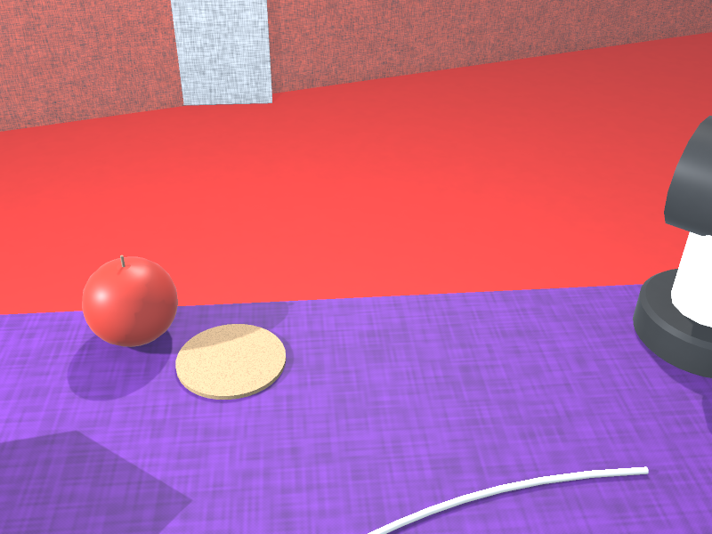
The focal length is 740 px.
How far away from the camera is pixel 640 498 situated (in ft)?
1.64

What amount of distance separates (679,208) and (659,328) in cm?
10.5

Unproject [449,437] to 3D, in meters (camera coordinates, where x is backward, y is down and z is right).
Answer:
(-0.546, 0.126, 0.070)

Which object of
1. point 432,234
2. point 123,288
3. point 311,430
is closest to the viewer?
point 311,430

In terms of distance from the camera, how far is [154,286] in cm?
59.8

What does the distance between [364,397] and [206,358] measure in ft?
0.45

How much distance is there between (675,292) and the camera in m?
0.62

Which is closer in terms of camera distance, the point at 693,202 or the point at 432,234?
the point at 693,202

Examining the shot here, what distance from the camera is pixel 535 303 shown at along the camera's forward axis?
0.68 m

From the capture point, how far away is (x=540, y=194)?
9.297 feet

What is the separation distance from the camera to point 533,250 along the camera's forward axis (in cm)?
250.0

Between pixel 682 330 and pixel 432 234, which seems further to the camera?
pixel 432 234

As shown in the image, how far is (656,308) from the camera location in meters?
0.62

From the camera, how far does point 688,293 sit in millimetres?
604

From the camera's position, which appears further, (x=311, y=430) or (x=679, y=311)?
(x=679, y=311)

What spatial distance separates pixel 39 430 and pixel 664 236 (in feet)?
8.00

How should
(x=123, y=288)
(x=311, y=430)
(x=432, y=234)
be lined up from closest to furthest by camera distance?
(x=311, y=430)
(x=123, y=288)
(x=432, y=234)

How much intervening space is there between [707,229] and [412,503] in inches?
12.03

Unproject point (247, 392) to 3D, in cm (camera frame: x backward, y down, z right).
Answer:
(-57.8, 9.8, -8.5)

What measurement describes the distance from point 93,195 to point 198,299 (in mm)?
837

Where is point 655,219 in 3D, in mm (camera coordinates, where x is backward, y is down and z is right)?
(-2683, -174, 1093)

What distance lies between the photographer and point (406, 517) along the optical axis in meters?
0.48

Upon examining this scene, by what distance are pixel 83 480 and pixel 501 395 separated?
31.6cm
